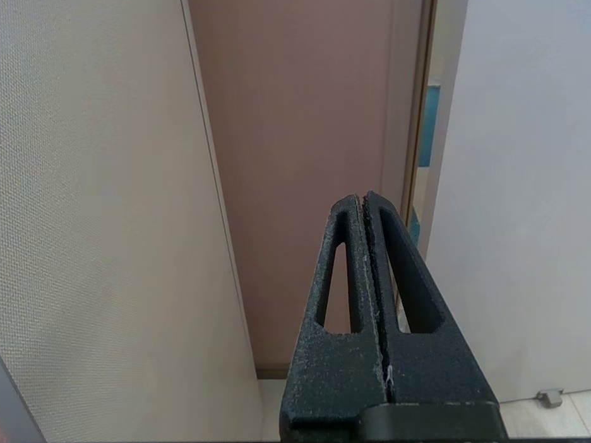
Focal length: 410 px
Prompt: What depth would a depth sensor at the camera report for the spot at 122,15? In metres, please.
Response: 0.329

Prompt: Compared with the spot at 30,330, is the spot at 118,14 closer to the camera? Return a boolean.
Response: false

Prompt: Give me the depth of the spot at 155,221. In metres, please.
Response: 0.378

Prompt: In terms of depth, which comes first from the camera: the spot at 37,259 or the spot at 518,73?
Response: spot at 37,259

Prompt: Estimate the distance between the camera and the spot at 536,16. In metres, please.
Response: 0.399

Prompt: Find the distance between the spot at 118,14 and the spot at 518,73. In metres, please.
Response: 0.393

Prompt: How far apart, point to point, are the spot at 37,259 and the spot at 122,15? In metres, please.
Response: 0.203

